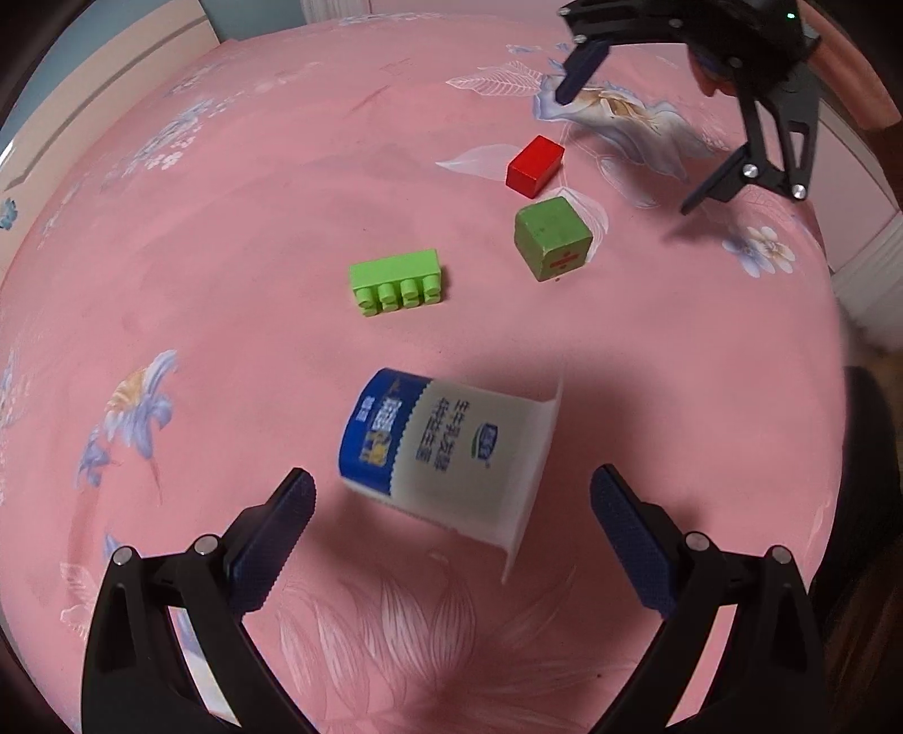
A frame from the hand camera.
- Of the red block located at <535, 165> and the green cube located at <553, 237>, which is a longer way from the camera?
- the red block
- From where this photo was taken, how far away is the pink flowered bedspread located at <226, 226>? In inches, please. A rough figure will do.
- about 8 inches
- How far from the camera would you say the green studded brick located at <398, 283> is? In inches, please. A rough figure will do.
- about 6 inches
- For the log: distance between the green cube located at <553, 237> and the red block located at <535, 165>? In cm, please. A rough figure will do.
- about 6 centimetres
